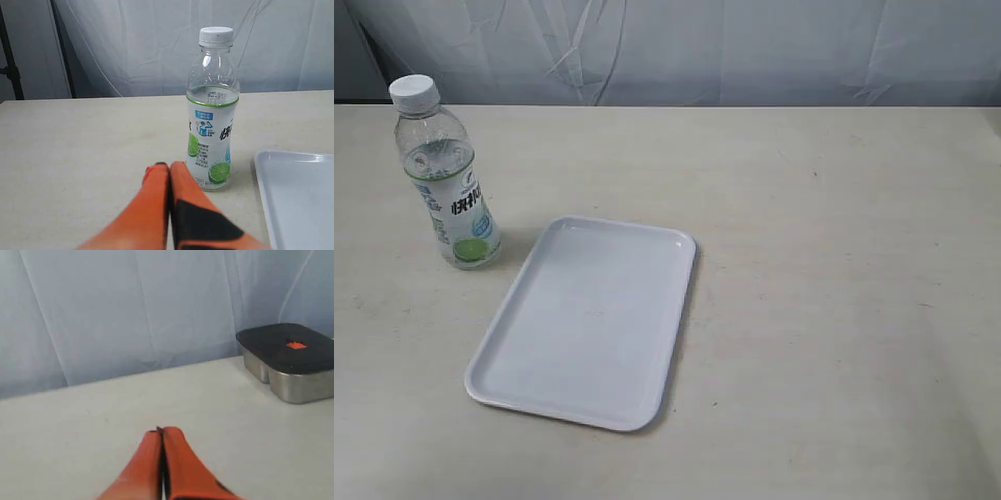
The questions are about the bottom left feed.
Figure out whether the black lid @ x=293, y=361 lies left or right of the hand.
Right
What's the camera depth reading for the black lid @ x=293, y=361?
49.4 centimetres
